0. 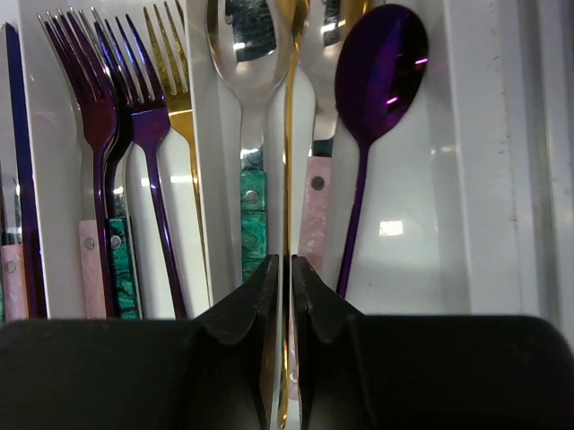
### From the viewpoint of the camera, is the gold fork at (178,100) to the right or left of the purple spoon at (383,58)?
left

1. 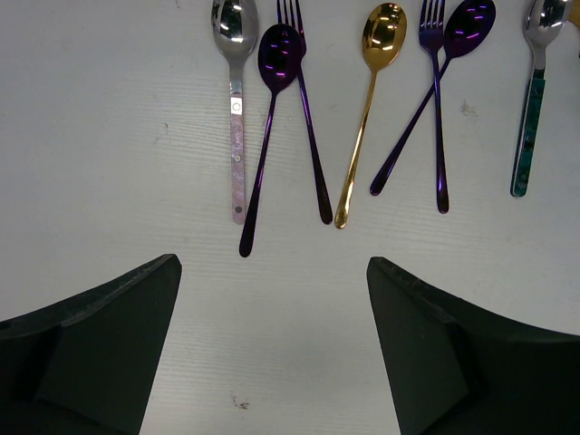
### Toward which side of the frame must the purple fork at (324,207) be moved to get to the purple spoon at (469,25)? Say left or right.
right

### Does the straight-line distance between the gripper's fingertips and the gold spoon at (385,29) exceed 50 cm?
nope

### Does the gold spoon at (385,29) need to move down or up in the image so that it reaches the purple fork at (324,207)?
down

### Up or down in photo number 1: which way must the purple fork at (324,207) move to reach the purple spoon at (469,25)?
up

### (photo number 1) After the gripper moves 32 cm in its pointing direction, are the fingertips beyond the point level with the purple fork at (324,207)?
yep

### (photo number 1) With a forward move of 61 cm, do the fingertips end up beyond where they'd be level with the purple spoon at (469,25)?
yep

